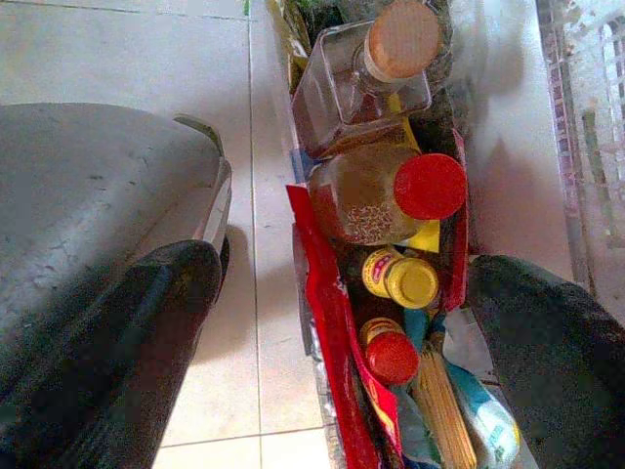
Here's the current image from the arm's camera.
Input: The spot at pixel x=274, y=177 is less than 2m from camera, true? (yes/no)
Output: Yes.
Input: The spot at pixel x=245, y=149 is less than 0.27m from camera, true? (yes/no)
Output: No.
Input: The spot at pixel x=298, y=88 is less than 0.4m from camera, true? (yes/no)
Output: Yes.
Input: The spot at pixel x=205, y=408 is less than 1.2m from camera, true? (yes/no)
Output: Yes.
